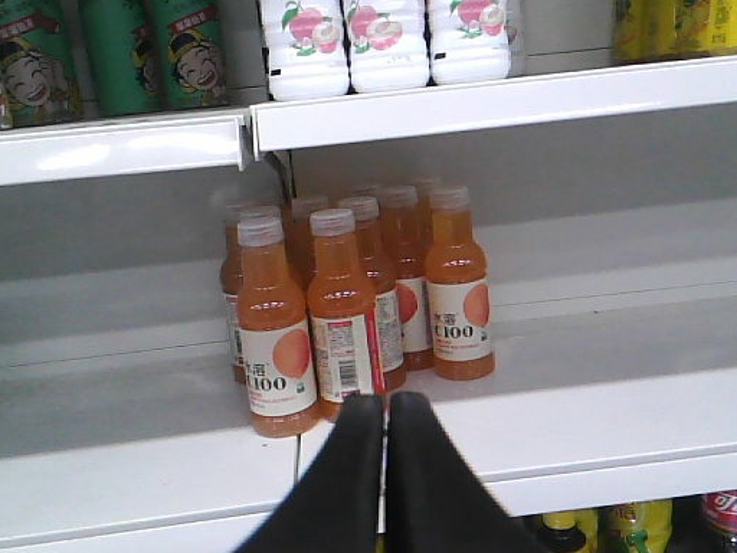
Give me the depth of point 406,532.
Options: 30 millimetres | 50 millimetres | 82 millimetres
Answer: 82 millimetres
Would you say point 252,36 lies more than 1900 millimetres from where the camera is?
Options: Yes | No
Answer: No
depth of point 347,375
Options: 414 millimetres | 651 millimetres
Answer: 651 millimetres
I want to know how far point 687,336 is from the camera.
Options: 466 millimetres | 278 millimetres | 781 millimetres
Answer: 781 millimetres
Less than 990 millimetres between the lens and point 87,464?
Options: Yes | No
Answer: Yes
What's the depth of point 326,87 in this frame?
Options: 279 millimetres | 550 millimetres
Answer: 550 millimetres
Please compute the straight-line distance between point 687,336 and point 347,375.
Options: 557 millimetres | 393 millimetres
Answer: 393 millimetres
